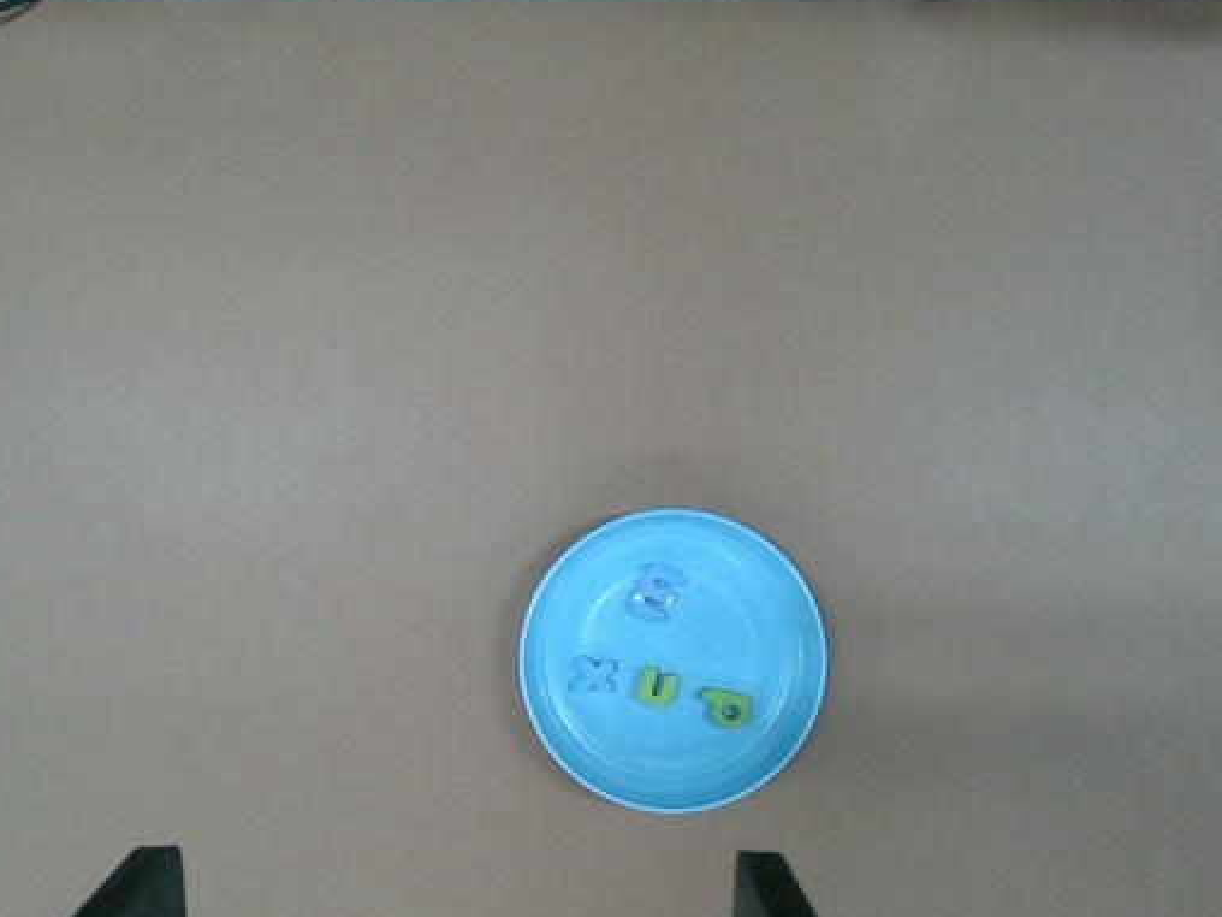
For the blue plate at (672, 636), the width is 20.0 cm.
